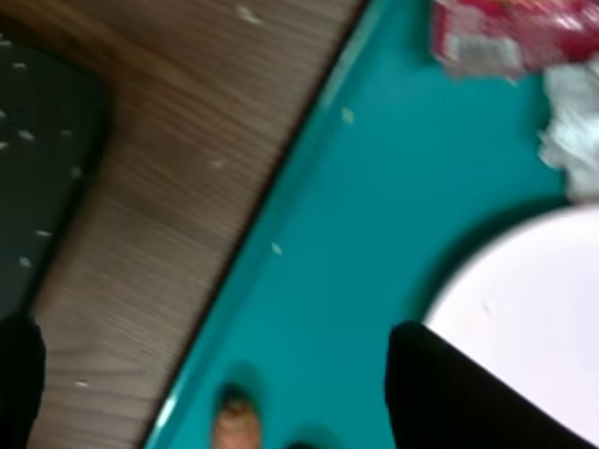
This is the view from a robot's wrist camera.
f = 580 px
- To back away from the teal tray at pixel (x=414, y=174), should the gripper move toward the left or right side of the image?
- left
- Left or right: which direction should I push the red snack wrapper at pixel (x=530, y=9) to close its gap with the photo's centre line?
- left
